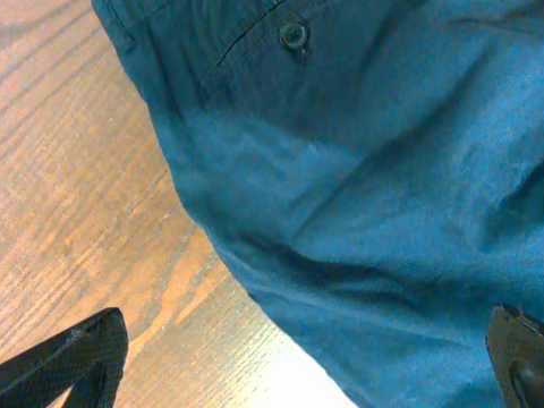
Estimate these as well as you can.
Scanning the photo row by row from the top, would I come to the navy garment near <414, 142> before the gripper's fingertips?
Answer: yes
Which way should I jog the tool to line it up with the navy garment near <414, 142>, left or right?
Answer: right
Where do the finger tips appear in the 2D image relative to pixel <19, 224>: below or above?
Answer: below
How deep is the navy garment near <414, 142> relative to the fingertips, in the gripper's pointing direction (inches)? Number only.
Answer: 4.2
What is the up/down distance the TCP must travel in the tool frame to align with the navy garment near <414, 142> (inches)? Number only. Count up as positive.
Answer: 0.9
